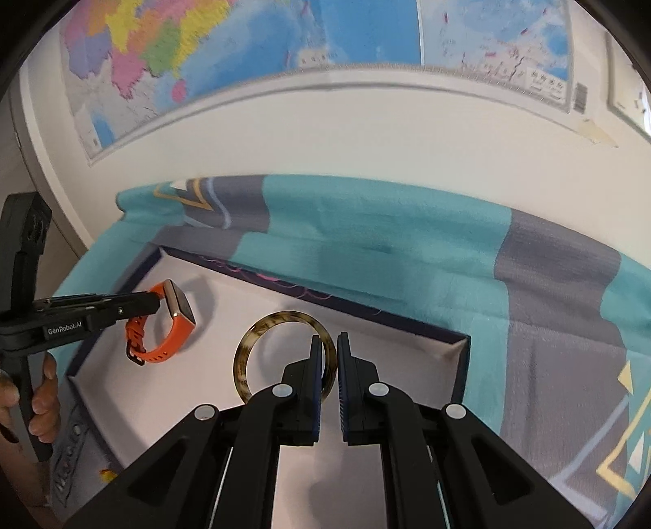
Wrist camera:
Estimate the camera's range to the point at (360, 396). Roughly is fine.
approximately 8 cm

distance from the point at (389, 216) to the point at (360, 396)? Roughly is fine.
approximately 18 cm

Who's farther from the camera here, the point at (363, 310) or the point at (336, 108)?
the point at (336, 108)

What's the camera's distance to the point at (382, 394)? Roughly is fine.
approximately 7 cm

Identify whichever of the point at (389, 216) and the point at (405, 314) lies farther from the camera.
the point at (389, 216)

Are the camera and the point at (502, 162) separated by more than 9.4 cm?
yes

